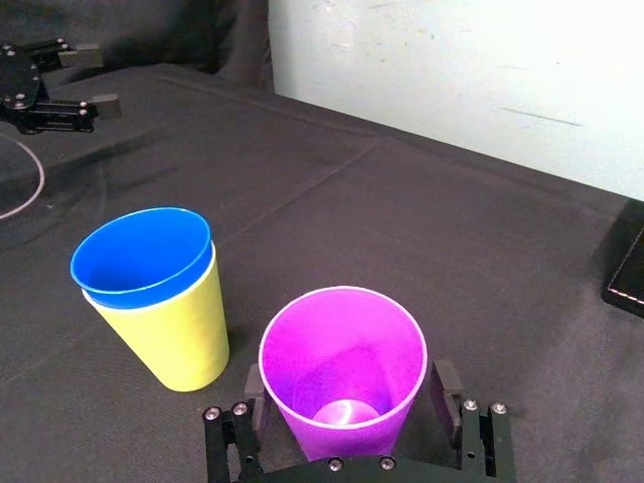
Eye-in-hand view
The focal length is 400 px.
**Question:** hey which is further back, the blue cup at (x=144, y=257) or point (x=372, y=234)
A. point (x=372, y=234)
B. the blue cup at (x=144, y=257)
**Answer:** A

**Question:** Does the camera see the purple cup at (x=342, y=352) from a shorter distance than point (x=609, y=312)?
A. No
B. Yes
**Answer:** B

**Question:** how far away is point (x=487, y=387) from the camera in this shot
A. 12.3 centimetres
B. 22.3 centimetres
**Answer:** B

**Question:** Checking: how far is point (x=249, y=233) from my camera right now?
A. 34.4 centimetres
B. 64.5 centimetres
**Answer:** A

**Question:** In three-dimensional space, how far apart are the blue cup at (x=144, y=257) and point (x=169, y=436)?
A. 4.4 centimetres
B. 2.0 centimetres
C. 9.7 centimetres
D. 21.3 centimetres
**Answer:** C

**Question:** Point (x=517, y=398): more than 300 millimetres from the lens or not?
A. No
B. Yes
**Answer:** A

